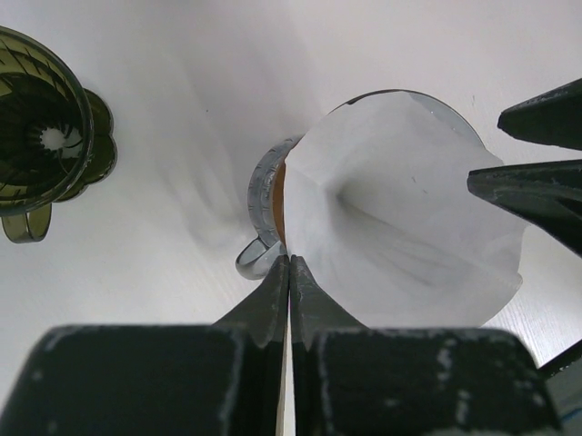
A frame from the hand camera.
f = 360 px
From the camera, how far is pixel 232,172? Give it in cm. Digits only. 30.5
What distance separates pixel 79,18 from pixel 567,243? Give it in cm. Digits only. 33.9
Out of pixel 567,243 and pixel 208,97, which is closer in? pixel 567,243
How far does pixel 182,143 lie from the point of view of this shot? Give it in cm. Digits only. 29.4
Tell me how far into the scene pixel 548,318 sits, measured from the camera. Give it in cm. Digits only. 39.9
